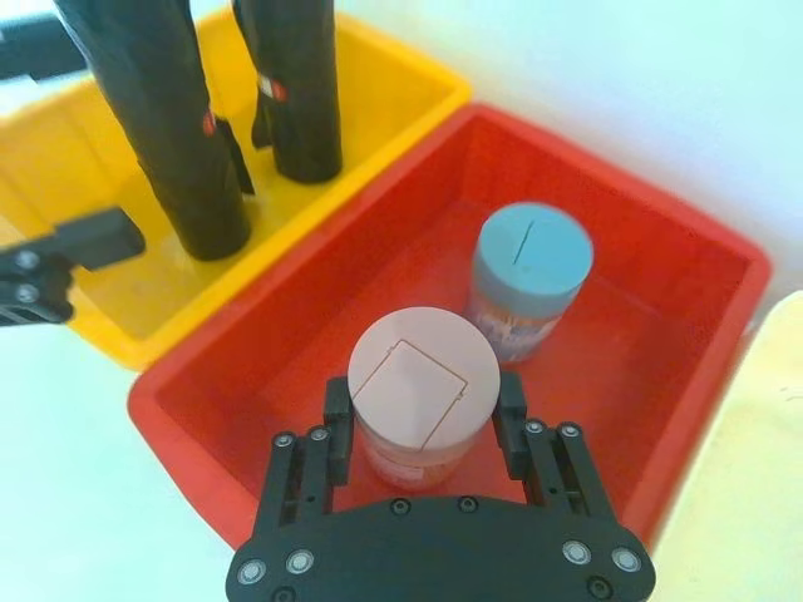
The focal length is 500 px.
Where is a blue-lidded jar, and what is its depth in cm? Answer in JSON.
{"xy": [535, 270], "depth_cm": 20.3}
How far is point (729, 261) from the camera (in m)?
0.232
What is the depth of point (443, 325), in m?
0.167
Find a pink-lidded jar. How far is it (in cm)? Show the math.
Pixel: (409, 390)
Endpoints: (363, 427), (489, 341)
Span in the image = √((489 - 363)² + (427 - 341)²) = 153 px
Actual span ≈ 4.9 cm
Distance = focal length · actual span / span in the image = 500 · 4.9 / 153 = 16.0 cm
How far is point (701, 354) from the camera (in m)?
0.206
